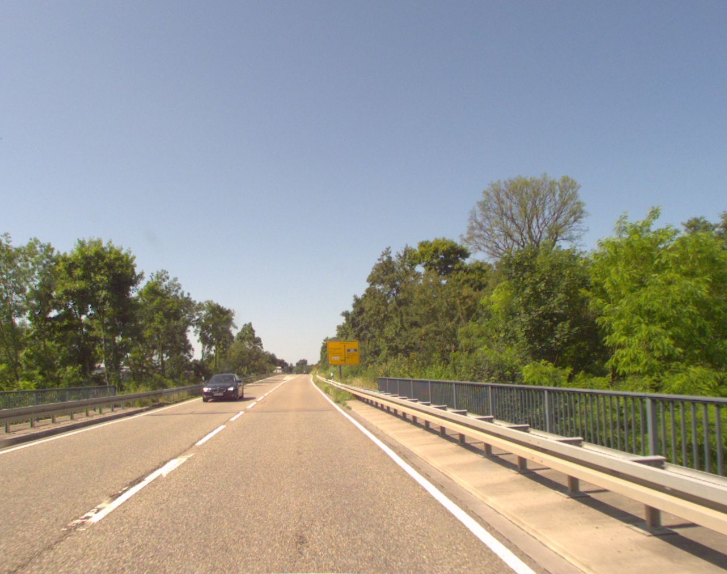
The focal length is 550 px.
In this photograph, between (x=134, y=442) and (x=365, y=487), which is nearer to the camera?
(x=365, y=487)

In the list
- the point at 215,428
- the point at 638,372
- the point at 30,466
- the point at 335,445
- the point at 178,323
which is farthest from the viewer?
the point at 178,323

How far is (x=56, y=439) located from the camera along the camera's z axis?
11.4m

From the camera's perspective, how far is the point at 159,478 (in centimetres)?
710

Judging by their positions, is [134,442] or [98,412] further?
[98,412]

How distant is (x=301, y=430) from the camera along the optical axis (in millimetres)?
12943

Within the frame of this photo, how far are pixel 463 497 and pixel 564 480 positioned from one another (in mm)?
1114

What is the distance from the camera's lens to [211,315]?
2908 inches

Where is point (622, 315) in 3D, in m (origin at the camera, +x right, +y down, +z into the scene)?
(10.36, 1.31, 24.17)

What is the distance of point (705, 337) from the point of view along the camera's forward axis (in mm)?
23587

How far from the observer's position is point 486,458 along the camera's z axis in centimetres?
829

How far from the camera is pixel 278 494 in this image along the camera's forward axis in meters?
6.16

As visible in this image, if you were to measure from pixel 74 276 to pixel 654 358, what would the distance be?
3292 cm

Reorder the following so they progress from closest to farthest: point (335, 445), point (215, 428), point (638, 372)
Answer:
point (335, 445)
point (215, 428)
point (638, 372)

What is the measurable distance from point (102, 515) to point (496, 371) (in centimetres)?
1770

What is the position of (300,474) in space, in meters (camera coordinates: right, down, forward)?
(-0.90, 2.58, 7.35)

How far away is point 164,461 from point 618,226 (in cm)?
2389

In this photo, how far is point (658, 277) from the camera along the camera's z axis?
26.3 metres

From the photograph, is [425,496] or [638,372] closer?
[425,496]

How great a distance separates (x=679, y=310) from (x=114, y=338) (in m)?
39.1

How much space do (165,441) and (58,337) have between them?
37.2 meters

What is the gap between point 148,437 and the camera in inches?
458

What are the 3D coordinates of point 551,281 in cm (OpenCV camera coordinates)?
(829, -9, 2666)
